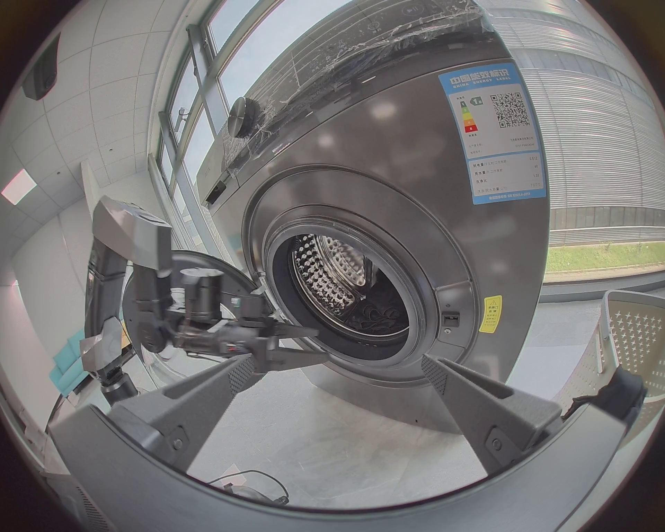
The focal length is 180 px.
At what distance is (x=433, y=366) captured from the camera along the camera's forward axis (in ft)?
0.271

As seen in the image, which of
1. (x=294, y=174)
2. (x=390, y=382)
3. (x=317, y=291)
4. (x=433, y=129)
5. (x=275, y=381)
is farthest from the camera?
(x=275, y=381)

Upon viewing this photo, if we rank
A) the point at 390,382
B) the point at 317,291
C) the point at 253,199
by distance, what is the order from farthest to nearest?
the point at 317,291 → the point at 390,382 → the point at 253,199

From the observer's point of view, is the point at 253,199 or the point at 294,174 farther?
the point at 253,199

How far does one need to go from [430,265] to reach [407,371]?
0.743 ft

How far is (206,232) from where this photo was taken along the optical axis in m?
2.203

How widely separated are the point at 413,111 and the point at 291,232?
8.57 inches

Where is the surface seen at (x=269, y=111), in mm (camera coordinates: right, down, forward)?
(-75, -184, 167)

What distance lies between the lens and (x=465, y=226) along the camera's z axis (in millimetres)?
136

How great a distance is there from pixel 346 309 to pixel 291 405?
1.611 ft

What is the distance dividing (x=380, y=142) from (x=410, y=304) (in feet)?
0.608

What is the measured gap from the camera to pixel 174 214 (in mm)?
2630

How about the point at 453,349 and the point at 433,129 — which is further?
the point at 453,349

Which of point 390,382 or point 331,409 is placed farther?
point 331,409

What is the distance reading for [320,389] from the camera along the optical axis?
635mm

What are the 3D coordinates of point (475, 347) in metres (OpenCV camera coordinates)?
(0.185, 0.108, 0.184)

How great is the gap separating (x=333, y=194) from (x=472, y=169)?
0.142m

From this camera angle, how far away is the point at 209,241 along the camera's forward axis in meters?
2.257

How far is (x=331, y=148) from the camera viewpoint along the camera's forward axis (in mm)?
165

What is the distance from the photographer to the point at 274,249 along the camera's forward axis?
0.318 m

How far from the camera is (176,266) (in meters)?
0.324

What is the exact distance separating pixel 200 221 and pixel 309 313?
8.458 ft

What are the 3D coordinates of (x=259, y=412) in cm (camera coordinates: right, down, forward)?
(-31.1, 62.0, 58.9)
